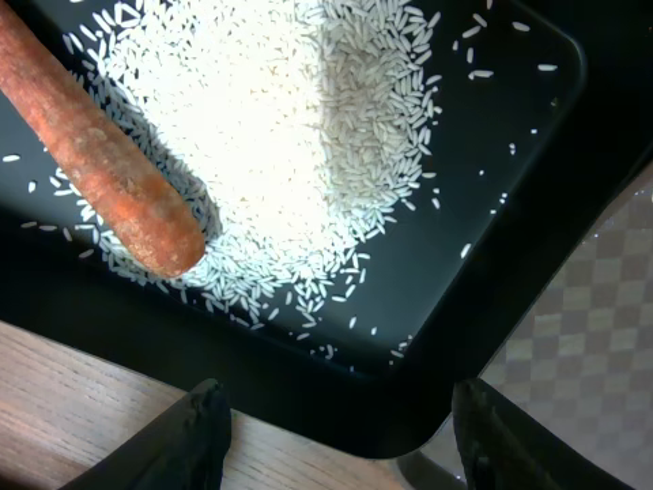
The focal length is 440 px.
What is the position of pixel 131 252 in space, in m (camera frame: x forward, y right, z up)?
(0.162, -0.071, -0.003)

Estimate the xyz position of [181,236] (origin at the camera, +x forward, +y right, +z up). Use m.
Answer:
(0.161, -0.052, 0.003)

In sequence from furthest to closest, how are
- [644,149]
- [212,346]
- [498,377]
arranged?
[498,377] > [212,346] > [644,149]

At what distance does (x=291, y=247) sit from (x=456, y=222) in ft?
0.230

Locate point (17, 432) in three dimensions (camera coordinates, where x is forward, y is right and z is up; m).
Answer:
(0.221, -0.154, -0.093)

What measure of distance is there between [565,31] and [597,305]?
120mm

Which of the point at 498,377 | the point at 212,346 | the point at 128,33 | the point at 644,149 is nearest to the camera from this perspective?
the point at 644,149

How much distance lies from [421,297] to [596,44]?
0.118 meters

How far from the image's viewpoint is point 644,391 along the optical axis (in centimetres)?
21.8

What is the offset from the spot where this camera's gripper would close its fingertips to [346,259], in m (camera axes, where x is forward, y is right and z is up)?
(0.094, 0.007, 0.028)

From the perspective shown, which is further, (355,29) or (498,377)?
(498,377)

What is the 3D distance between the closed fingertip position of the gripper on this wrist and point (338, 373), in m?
0.117

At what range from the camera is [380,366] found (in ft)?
0.690

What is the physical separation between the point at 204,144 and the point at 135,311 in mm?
75

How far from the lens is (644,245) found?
0.620 feet

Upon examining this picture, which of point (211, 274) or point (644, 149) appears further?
point (211, 274)

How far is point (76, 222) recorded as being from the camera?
0.182 m

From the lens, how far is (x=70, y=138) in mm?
148

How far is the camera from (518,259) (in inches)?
6.72

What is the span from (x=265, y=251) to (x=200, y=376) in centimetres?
5.6

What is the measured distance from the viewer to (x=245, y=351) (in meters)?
0.197

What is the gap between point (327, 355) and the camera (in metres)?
0.207

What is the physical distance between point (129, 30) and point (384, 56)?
0.299 feet

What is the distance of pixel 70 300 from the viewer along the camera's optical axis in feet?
0.568

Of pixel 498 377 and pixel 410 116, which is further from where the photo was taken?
pixel 498 377

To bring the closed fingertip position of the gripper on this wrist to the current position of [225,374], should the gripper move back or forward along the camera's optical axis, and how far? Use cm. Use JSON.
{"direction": "forward", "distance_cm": 8.4}

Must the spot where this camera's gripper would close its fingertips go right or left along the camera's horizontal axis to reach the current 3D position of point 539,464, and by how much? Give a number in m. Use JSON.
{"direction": "right", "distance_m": 0.027}
